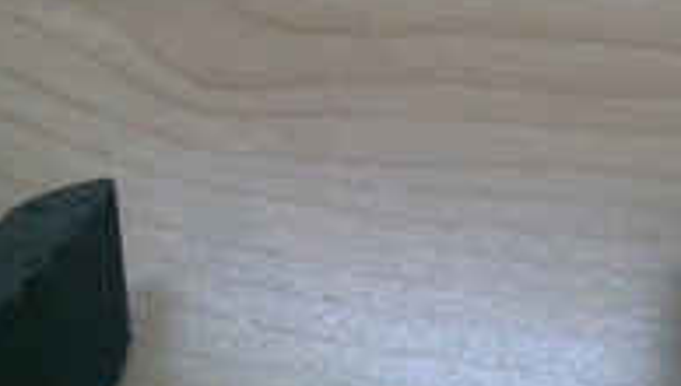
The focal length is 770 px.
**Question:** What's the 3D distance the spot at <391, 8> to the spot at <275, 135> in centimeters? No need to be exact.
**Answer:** 3

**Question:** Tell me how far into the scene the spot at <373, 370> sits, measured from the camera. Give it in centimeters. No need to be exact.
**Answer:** 10

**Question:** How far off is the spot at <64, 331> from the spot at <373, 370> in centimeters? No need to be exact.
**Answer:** 4

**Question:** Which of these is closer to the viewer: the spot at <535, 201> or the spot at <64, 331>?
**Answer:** spot at <64, 331>

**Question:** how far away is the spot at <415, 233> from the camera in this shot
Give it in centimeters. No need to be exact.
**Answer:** 11

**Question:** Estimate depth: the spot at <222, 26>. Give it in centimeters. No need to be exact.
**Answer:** 13

